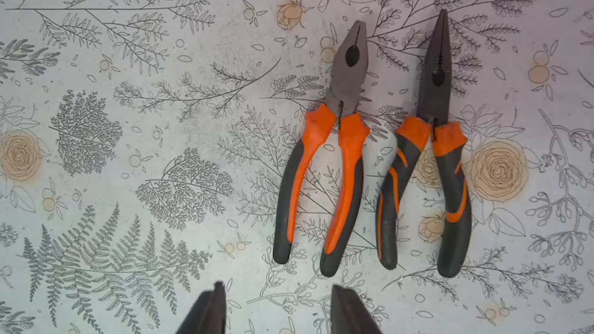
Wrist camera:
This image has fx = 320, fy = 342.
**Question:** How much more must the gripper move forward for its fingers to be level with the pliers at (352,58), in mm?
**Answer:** Roughly 153mm.

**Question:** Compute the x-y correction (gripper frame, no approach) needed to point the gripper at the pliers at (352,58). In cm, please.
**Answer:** Move the gripper 5.1cm right and 3.2cm up.

